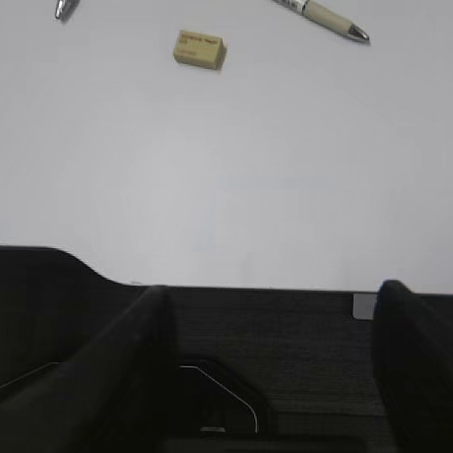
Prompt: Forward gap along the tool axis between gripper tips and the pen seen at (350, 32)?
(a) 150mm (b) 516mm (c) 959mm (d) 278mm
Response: d

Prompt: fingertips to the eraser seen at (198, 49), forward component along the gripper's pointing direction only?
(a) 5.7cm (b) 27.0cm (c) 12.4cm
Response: b

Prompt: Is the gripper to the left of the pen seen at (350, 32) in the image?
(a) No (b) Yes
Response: b

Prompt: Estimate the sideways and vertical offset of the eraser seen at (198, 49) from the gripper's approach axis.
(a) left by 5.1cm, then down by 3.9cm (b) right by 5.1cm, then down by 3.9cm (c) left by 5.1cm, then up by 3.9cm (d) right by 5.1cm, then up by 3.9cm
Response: c

